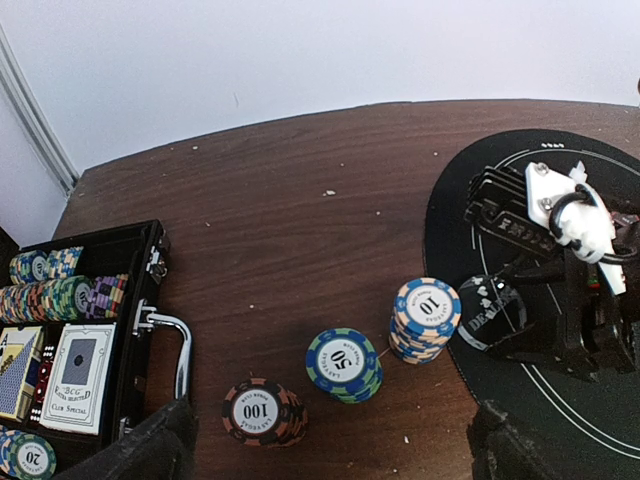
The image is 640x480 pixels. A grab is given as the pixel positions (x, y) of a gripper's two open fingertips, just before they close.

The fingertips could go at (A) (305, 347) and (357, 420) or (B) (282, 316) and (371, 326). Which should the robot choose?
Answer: A

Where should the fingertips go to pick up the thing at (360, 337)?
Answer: [[298, 335], [401, 409]]

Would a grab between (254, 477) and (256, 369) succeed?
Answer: Yes

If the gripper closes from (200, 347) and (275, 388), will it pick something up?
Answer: No

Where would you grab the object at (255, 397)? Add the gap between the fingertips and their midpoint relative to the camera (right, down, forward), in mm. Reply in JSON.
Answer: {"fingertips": [[227, 383], [315, 461]], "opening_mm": 79, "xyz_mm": [-38, 109, 193]}

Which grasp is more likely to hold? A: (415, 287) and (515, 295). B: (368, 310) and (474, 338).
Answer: B

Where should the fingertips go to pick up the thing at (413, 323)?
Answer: [[378, 312], [463, 342]]

